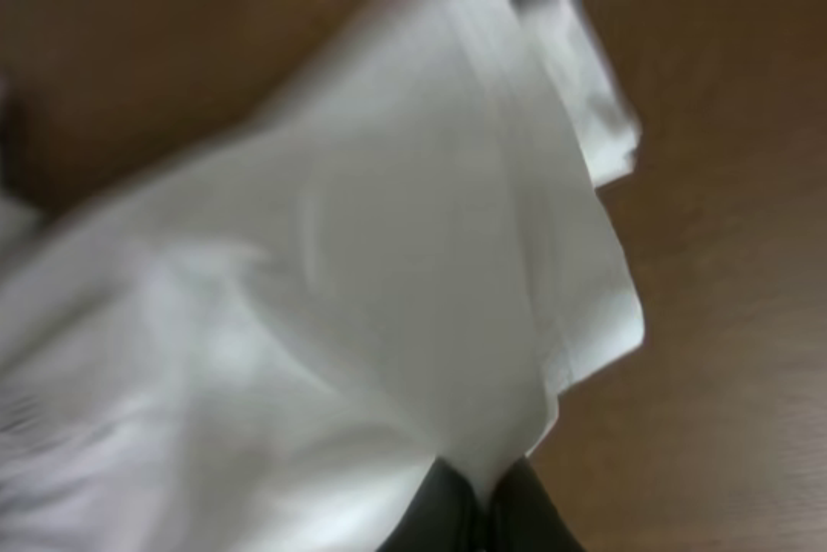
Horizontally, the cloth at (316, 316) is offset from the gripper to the left.
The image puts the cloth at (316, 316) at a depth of 22.5 centimeters.
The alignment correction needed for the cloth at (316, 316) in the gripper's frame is 7.5 centimeters to the left and 4.0 centimeters down.
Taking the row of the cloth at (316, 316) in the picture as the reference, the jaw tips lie below it.
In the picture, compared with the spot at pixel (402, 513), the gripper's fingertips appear higher.
